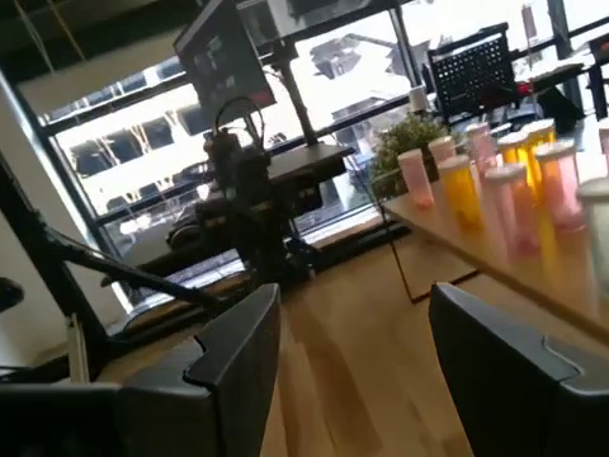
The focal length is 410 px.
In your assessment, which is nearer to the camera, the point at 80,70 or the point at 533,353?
the point at 533,353

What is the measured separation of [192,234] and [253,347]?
1135 millimetres

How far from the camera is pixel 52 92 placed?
3.283m

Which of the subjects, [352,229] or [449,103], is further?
[449,103]

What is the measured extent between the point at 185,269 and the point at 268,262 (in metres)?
0.438

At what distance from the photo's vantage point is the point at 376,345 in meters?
0.505

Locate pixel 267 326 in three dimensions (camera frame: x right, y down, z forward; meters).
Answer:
(-0.008, 0.020, 0.085)

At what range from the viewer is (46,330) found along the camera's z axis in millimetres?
3507

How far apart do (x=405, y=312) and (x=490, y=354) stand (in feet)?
1.621

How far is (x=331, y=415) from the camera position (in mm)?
422

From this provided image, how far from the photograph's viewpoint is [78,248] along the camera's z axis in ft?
2.404

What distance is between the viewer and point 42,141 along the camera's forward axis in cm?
333.7

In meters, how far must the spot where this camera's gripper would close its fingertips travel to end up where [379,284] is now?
0.557

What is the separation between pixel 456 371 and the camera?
0.089 metres

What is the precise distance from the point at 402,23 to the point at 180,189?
243.3cm

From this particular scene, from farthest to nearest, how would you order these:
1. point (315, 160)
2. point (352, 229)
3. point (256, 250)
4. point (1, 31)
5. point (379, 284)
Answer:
point (1, 31) → point (315, 160) → point (352, 229) → point (256, 250) → point (379, 284)

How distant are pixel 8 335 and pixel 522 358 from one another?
4161 mm

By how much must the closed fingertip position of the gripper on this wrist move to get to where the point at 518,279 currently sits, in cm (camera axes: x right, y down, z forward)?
(12.3, 1.5, 15.1)

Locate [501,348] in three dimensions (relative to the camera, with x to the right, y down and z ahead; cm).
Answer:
(3.5, 2.1, 7.1)

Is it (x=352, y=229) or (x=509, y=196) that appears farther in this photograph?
(x=352, y=229)

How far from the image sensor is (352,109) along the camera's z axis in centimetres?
370.6

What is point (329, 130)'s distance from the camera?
3.738m

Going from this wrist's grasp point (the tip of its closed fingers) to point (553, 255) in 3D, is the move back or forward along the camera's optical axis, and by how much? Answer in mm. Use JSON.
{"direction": "forward", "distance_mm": 161}

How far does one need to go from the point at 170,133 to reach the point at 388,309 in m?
3.316

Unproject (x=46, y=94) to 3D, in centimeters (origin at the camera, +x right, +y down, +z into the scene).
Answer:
(-201.7, -104.7, 327.9)

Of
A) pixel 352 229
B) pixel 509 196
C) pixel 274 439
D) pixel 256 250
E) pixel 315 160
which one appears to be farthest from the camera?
pixel 315 160

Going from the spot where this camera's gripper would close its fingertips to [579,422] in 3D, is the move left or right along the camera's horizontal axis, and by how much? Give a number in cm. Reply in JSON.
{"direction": "right", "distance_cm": 2.2}
